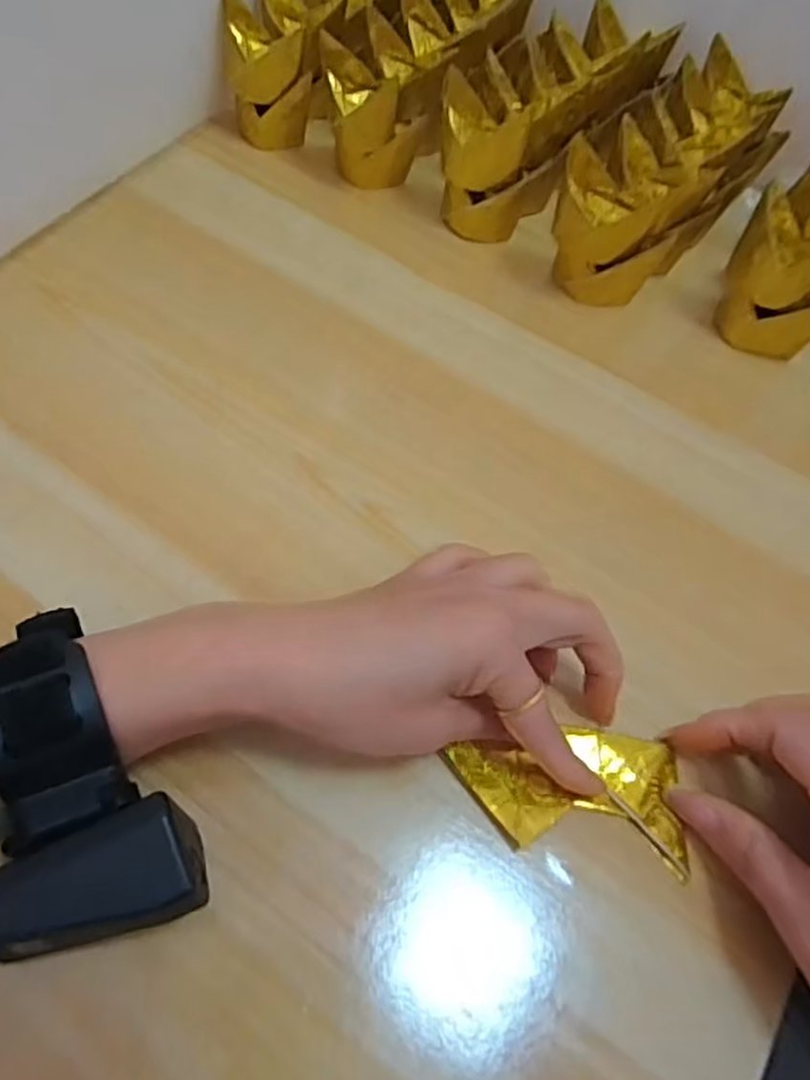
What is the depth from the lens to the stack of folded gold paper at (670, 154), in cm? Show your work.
Edges: (576, 301), (790, 89)
True span across the view ≈ 16.7 cm
Apparent span = √((790 − 576)² + (301 − 89)²) = 301 px
Focal length ≈ 740 px
Depth = focal length × true span / apparent span = 740 × 16.7 / 301 = 41.1 cm
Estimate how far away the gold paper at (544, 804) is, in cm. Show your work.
Edges: (441, 753), (689, 874)
True span across the view ≈ 10.0 cm
Apparent span = √((689 − 441)² + (874 − 753)²) = 276 px
Depth = focal length × true span / apparent span = 740 × 10.0 / 276 = 26.8 cm
